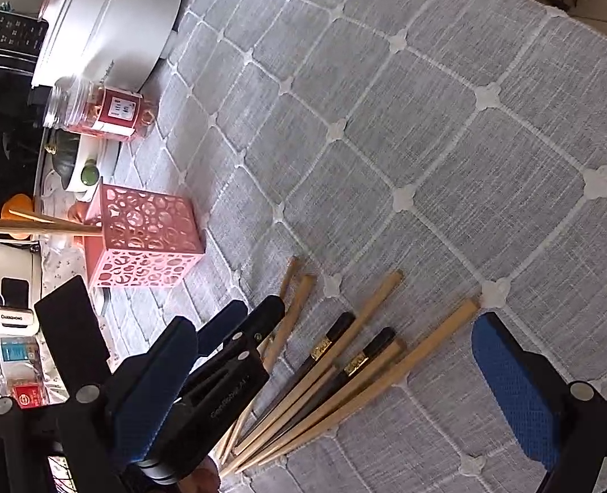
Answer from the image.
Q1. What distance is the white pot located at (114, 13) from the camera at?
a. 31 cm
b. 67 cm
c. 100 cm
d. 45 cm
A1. a

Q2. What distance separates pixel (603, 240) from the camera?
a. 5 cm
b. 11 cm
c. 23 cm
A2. b

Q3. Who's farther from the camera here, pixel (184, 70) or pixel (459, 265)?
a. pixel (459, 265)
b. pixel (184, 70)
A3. b

